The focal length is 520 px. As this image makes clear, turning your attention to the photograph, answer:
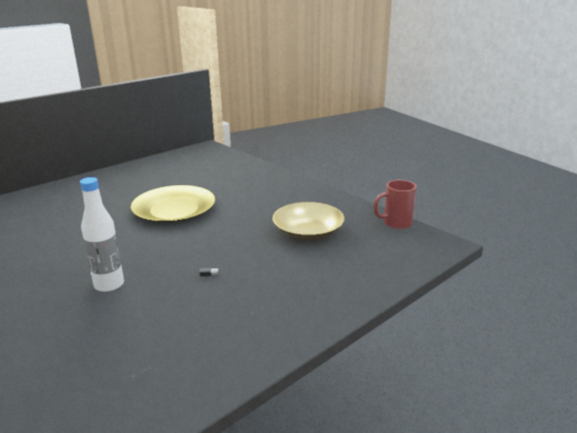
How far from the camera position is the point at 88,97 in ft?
5.175

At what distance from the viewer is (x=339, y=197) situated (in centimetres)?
145.7

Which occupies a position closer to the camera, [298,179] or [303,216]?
[303,216]

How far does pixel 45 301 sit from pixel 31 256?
0.675 ft

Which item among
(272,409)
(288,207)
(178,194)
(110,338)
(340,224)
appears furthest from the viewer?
(272,409)

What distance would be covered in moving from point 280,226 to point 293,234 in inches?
2.82

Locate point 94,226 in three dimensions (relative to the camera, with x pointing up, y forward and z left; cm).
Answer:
(-2.0, 99.2, 37.3)

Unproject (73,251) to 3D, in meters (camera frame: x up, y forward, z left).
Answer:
(-0.081, 1.202, 0.499)

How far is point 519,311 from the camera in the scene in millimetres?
2249

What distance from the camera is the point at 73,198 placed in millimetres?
1467

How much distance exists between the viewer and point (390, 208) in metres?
1.271

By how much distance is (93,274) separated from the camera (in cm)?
104.4

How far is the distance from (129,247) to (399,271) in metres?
0.622

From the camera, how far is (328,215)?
1308 mm

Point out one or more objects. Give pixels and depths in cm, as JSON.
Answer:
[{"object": "bottle", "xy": [100, 240], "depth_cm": 100.5}, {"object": "plate", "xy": [172, 203], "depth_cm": 142.2}, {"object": "mug", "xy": [398, 204], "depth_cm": 125.5}, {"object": "bowl", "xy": [308, 220], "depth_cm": 131.7}]

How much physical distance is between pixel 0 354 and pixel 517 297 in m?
2.119

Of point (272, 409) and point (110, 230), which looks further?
point (272, 409)

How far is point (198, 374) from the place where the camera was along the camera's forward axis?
2.751 ft
